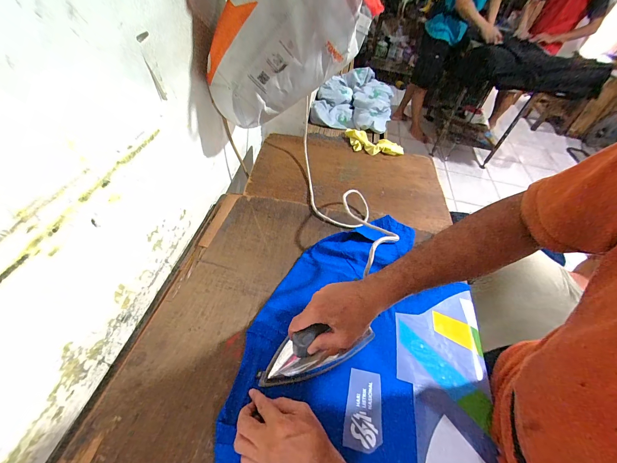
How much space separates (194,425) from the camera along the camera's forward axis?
39.9cm

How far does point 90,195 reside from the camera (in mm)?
345

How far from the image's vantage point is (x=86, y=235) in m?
0.35

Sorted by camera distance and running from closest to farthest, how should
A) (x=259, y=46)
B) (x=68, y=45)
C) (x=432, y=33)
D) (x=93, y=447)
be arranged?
(x=68, y=45) < (x=93, y=447) < (x=259, y=46) < (x=432, y=33)

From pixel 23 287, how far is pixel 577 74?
8.380 ft

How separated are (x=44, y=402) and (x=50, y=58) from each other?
410 millimetres

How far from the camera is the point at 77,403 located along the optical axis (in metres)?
0.41

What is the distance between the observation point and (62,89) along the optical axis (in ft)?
0.93

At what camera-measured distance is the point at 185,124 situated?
0.52m

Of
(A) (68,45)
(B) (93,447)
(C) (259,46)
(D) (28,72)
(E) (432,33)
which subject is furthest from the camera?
(E) (432,33)

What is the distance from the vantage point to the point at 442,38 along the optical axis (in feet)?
7.33

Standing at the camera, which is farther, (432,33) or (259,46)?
(432,33)

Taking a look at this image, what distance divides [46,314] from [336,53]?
59.3 centimetres

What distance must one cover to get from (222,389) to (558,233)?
19.93 inches

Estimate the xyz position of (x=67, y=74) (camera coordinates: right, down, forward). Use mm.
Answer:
(-254, -165, 285)

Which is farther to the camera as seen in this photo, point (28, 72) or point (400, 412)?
point (400, 412)

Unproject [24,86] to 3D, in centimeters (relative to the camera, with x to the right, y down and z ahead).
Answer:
(-25.9, -13.2, 24.6)

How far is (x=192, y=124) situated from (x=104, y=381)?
49.5cm

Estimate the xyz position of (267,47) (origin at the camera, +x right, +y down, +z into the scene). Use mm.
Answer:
(-73, -324, 478)

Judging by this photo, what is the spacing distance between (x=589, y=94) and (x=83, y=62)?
2573 mm

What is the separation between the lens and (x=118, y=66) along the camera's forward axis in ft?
1.13

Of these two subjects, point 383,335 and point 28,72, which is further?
point 383,335

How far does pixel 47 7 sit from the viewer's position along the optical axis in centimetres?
25.0
